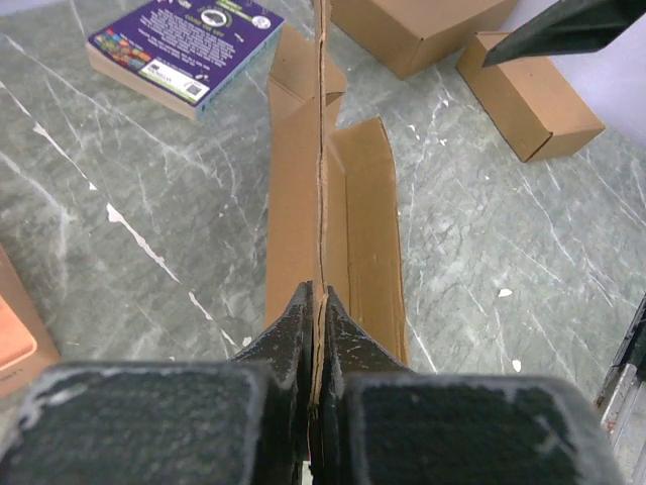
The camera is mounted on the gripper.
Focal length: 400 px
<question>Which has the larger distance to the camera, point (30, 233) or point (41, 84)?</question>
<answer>point (41, 84)</answer>
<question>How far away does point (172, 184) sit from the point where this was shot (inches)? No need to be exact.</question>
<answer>~15 inches</answer>
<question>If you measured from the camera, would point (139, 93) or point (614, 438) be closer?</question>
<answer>point (614, 438)</answer>
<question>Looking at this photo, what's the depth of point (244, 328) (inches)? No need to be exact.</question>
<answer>~13 inches</answer>
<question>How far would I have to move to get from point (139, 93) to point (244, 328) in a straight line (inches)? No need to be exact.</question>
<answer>~11 inches</answer>
